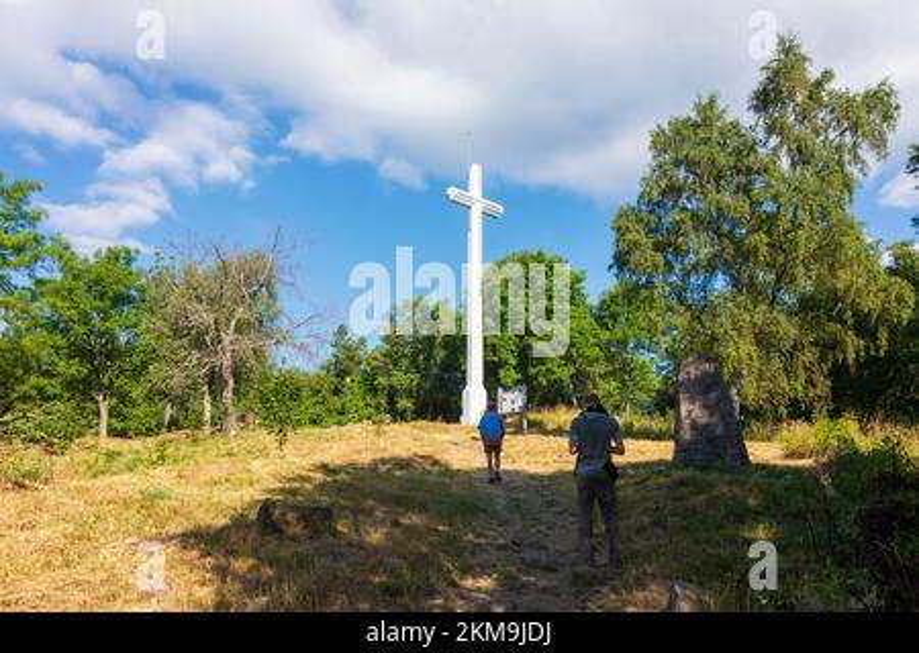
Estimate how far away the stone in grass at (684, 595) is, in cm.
588.3
